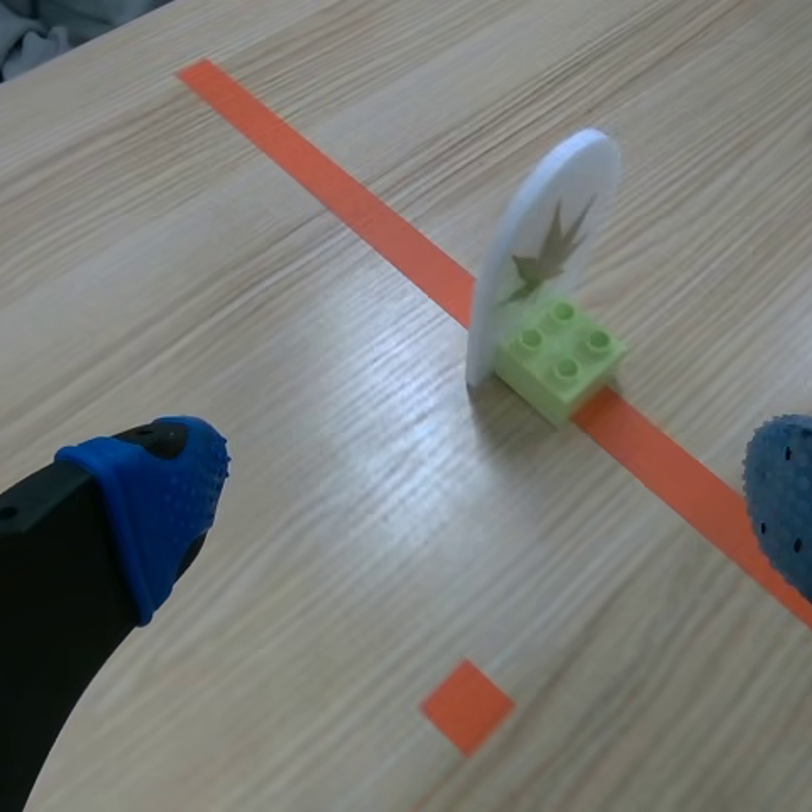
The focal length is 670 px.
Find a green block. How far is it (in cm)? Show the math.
Location: (557, 359)
Opposite edges: (523, 396), (591, 320)
Apparent span = √((591 − 523)² + (396 − 320)²) = 102 px
True span ≈ 3.5 cm
Depth = focal length × true span / apparent span = 670 × 3.5 / 102 = 23.0 cm
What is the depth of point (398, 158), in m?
0.310
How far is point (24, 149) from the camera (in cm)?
32.8
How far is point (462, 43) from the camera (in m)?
0.352
